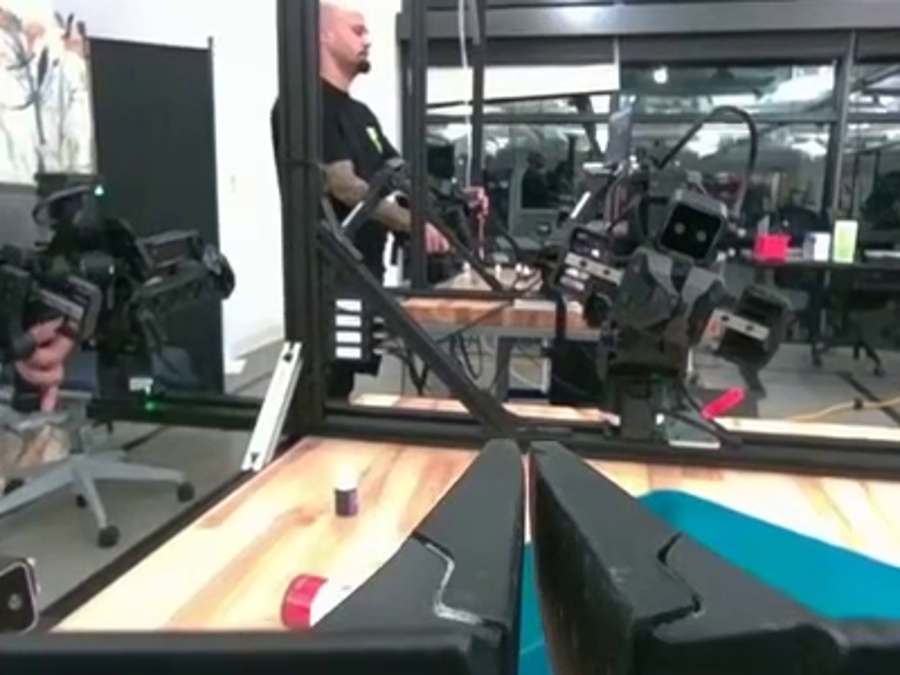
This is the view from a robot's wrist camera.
Q1. What lateral offset separates the small bottle at (316, 595) from the gripper's fingertips?
A) left: 0.102 meters
B) right: 0.102 meters
A1. A

Q2. What offset, measured in the gripper's frame, separates the fingertips from the teal-blue tray at (844, 583)?
A) right: 0.210 meters; up: 0.219 meters; forward: 0.259 meters
B) right: 0.210 meters; down: 0.219 meters; forward: 0.259 meters
C) left: 0.210 meters; down: 0.219 meters; forward: 0.259 meters
D) left: 0.210 meters; up: 0.219 meters; forward: 0.259 meters
A2. B

Q3. How far is it, along the gripper's heading, from the fingertips to the small bottle at (316, 595)?
A) 0.263 meters
B) 0.143 meters
A3. A

